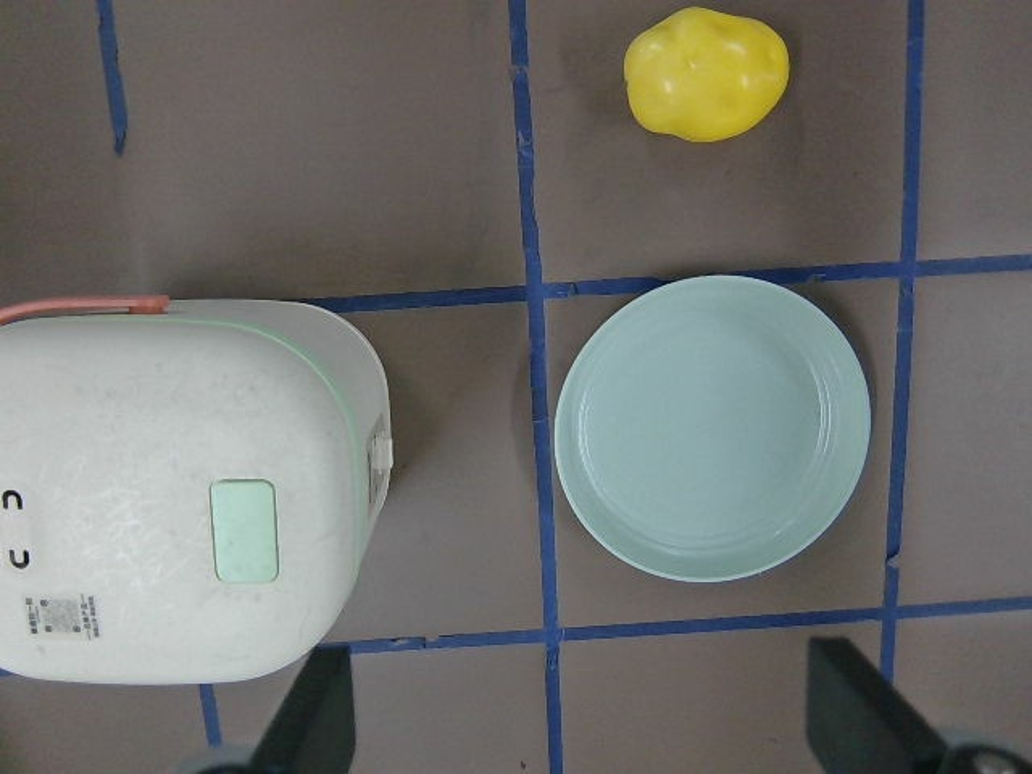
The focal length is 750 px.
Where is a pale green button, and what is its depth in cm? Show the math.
Location: (242, 500)
Edges: (213, 532), (276, 529)
Size in the image = √((276 - 213)² + (532 - 529)²) = 63 px
Actual size ≈ 2.6 cm
Depth = focal length · actual size / size in the image = 750 · 2.6 / 63 = 31.0 cm
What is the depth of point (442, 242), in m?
0.467
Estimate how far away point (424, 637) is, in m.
0.523
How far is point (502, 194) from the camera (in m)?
0.462
